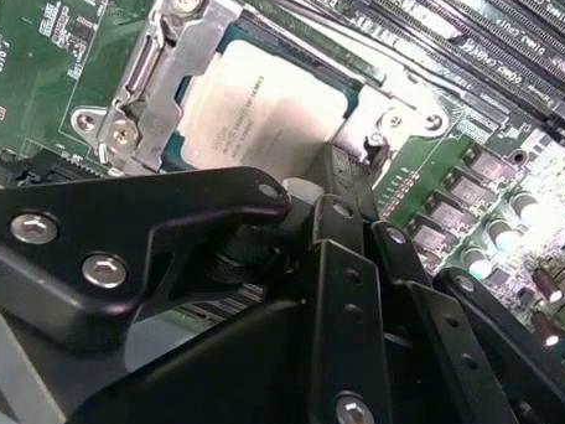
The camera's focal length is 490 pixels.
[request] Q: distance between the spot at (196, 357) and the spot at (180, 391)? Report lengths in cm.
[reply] Approx. 0.7 centimetres
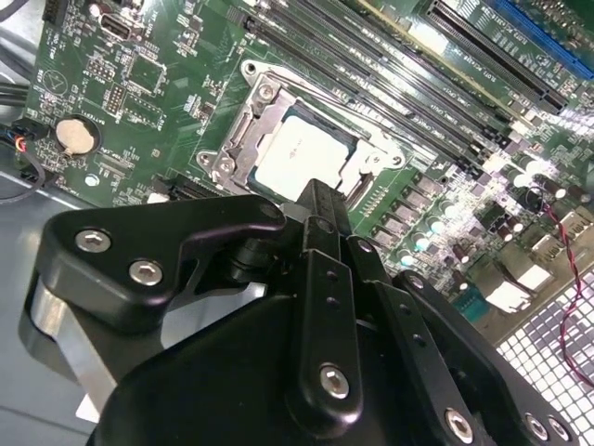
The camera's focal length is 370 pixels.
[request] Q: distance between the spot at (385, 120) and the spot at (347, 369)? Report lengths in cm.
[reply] Approx. 15.9 centimetres
